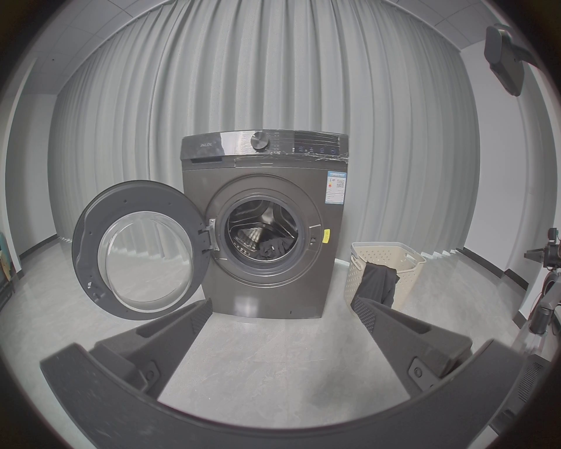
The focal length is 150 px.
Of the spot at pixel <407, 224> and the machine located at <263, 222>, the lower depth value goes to the machine located at <263, 222>.
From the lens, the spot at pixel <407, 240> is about 115.1 centimetres away.
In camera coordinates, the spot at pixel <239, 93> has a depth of 81.9 centimetres.
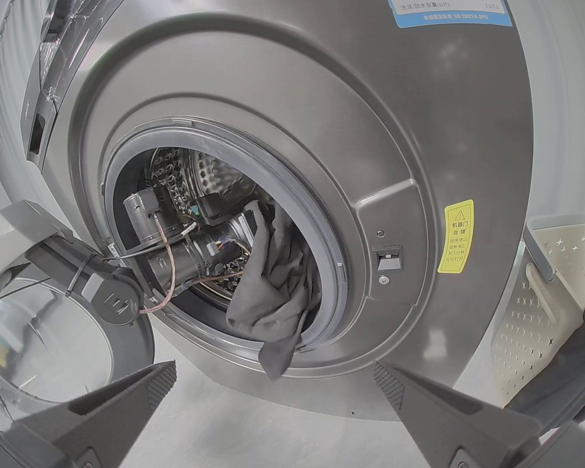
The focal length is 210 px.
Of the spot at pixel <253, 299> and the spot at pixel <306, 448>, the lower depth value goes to the spot at pixel <253, 299>.
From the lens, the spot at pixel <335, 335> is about 22.1 centimetres away.
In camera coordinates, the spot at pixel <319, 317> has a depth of 21.1 centimetres.
